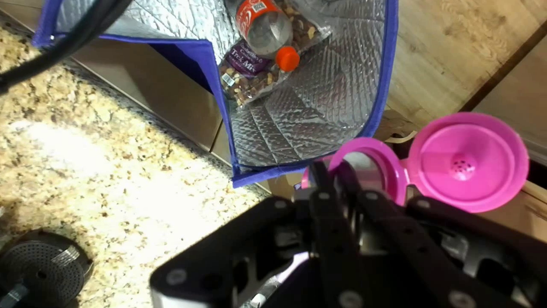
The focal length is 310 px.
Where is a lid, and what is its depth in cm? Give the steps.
Location: (287, 58)
Opposite edges: (278, 50), (295, 67)
Size in the image = sqrt((295 - 278)^2 + (67 - 50)^2) = 24 px
Physical size ≈ 3.3 cm
Distance from the camera = focal length * physical size / size in the image = 310 * 3.3 / 24 = 42.6 cm
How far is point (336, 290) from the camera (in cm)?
7.2
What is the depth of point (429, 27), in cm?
121.2
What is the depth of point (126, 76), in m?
0.475
